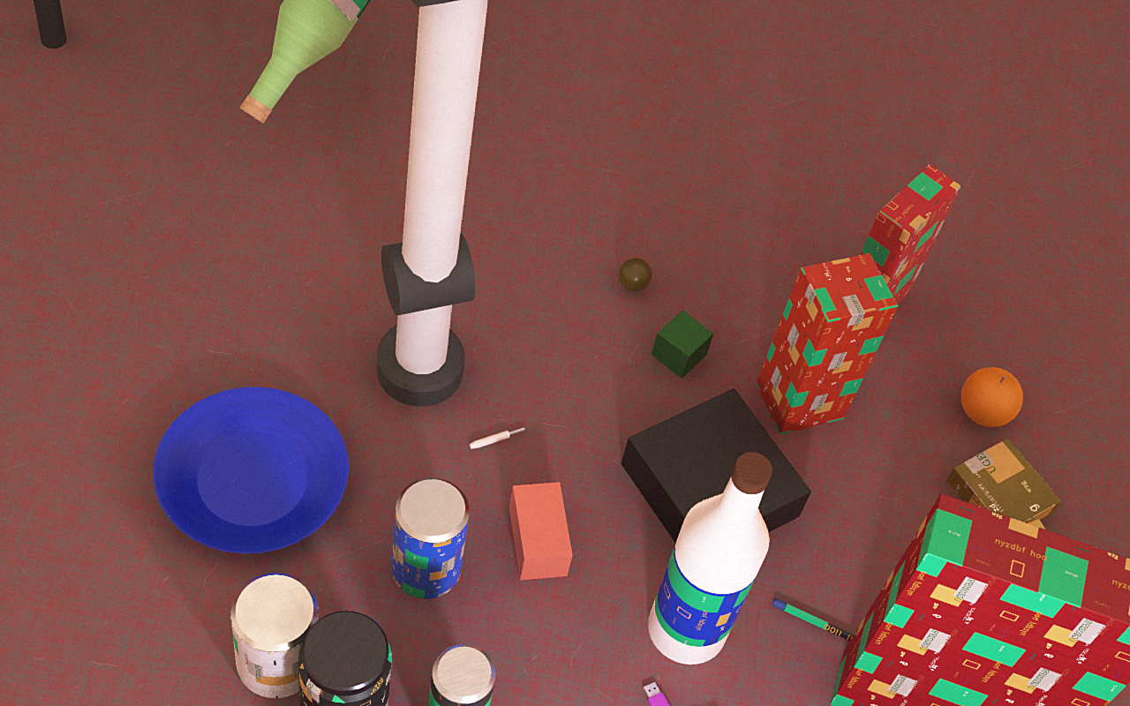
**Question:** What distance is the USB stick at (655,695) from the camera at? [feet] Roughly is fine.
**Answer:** 5 feet

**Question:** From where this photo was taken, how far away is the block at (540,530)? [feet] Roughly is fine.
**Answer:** 5 feet

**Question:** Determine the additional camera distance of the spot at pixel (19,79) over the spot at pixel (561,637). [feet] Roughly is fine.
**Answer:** 1 foot

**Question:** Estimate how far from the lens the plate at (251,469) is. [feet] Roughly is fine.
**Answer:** 5 feet

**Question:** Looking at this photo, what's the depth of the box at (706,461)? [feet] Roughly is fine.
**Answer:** 5 feet

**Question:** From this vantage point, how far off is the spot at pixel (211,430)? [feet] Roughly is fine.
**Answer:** 5 feet

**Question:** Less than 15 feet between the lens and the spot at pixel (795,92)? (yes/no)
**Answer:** Yes

